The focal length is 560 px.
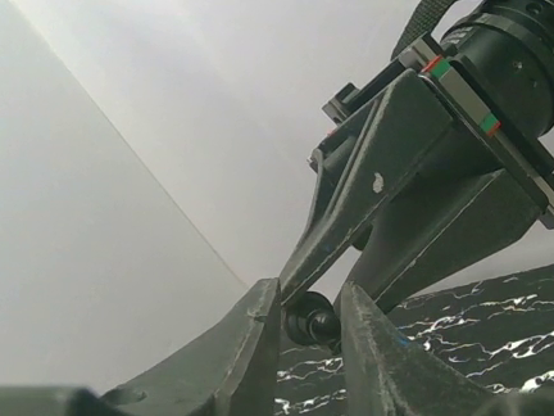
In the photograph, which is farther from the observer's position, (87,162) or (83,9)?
(87,162)

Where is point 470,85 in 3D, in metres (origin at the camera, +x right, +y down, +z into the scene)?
(0.063, -0.040, 0.179)

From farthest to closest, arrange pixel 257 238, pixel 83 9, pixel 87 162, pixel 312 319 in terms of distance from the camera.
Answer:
pixel 257 238
pixel 87 162
pixel 83 9
pixel 312 319

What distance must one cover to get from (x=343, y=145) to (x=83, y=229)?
1.971 ft

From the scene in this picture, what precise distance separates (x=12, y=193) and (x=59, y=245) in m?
0.08

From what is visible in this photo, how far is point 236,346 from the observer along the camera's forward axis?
0.10 m

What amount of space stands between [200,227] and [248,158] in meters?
0.18

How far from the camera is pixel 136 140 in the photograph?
82.4 centimetres

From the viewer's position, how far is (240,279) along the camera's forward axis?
924 mm

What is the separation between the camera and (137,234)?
31.87 inches

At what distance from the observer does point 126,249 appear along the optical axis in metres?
0.79

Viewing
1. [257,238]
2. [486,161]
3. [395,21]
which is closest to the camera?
[486,161]

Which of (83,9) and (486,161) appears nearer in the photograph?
(486,161)

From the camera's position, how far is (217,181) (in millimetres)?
809

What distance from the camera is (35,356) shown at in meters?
0.66

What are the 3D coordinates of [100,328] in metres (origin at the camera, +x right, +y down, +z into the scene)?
(-0.226, 0.155, 0.729)

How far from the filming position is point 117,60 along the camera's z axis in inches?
29.52

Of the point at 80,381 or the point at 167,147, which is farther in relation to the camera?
the point at 167,147

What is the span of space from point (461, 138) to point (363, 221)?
0.153ft

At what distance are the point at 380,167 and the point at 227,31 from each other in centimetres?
53.5

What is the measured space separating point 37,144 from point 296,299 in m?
0.66

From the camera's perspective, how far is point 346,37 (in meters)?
0.60

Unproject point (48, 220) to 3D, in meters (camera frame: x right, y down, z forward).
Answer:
(-0.286, 0.016, 0.719)
